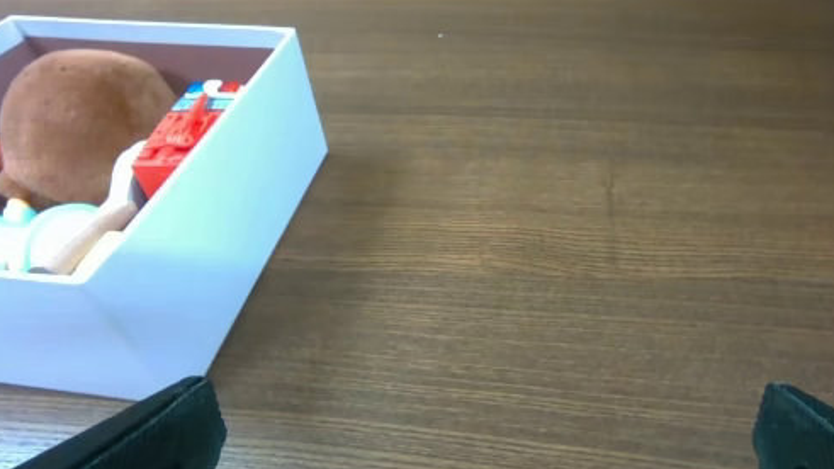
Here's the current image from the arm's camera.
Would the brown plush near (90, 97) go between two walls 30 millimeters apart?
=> no
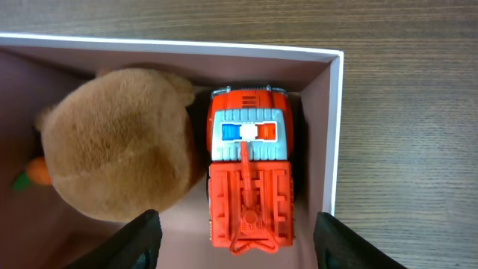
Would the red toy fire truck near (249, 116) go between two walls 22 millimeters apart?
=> no
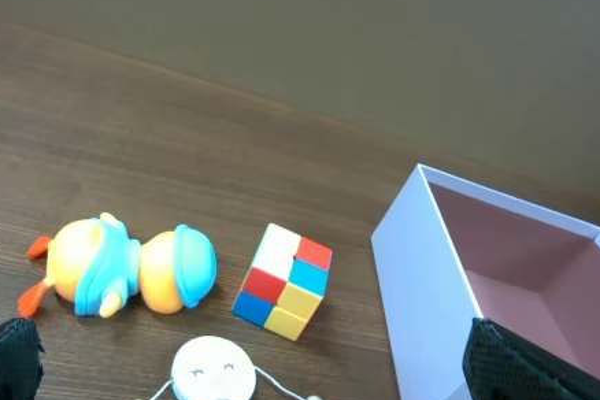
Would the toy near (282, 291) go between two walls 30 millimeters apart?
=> no
